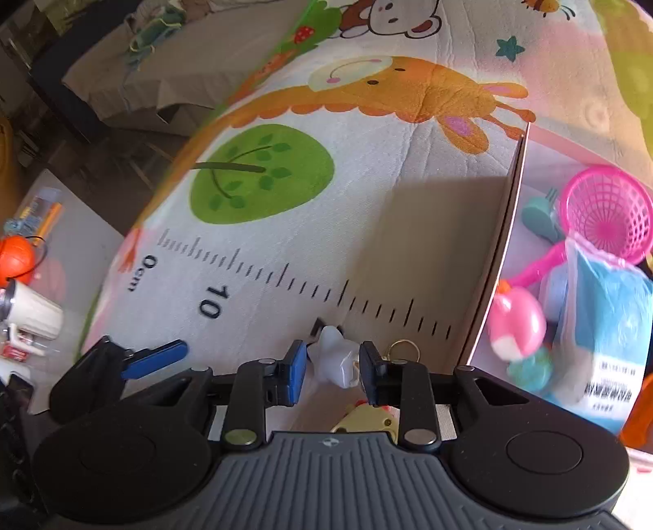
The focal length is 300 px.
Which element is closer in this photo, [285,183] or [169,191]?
[285,183]

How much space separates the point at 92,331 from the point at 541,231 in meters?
0.45

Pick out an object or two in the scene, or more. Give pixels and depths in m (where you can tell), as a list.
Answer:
- pink box [496,261]: 0.146 m
- blue packet [607,326]
- white star [334,361]: 0.184 m
- pink-white toy [516,322]: 0.137 m
- white mug [29,318]
- pink net basket [607,211]

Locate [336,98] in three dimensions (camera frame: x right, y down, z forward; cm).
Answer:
(0.8, -21.0, 31.6)

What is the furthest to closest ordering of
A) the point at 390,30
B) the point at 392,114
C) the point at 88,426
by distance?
the point at 390,30 > the point at 392,114 > the point at 88,426

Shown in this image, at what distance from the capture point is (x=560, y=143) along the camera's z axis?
0.17 meters

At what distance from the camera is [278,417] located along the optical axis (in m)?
0.19

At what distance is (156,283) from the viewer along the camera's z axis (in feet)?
0.85

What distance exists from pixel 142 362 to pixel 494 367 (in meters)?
0.25

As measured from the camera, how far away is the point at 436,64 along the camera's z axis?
1.128ft

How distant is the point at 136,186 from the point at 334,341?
133.0 cm

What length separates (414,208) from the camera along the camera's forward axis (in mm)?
237

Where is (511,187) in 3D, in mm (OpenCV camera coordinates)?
(120, -58, 168)

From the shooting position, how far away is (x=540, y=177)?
0.662ft

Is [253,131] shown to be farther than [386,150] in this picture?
Yes

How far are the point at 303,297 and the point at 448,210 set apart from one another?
135mm

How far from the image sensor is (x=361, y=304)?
215 mm

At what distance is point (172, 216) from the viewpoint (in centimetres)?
29.6
